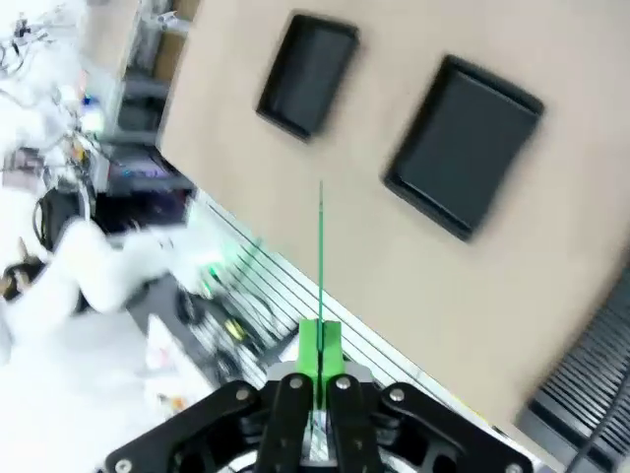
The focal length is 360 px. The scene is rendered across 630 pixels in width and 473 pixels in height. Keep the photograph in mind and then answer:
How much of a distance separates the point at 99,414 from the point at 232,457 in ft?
8.240

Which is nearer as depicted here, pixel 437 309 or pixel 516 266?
pixel 516 266

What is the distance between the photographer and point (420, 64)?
41.2 cm

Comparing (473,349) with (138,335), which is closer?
(473,349)

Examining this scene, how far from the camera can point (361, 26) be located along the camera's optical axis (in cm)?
45.3

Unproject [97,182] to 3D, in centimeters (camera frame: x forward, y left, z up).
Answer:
(162.3, 117.2, 33.7)

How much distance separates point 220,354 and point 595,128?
102.3 centimetres

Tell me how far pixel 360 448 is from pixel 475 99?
419 millimetres

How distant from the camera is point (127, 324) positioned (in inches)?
100.84

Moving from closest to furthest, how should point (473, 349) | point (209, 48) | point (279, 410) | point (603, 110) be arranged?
point (279, 410) → point (603, 110) → point (473, 349) → point (209, 48)

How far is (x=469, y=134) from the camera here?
0.389m

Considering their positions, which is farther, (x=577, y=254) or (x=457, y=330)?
(x=457, y=330)

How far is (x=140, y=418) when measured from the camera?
6.571ft

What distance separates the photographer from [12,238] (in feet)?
7.248

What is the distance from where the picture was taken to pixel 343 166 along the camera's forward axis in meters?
0.509

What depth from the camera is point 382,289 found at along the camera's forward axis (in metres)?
0.492

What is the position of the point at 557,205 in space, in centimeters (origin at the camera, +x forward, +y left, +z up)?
(33.4, -27.6, 4.6)

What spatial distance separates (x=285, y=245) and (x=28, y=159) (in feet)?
8.116

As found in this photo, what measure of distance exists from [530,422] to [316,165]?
47.0 cm

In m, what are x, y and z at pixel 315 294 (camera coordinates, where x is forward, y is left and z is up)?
(0.753, 0.000, -0.105)

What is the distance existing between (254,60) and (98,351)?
252.8 centimetres

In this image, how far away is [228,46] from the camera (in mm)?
631

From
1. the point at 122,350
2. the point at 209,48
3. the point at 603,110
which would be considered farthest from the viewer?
the point at 122,350
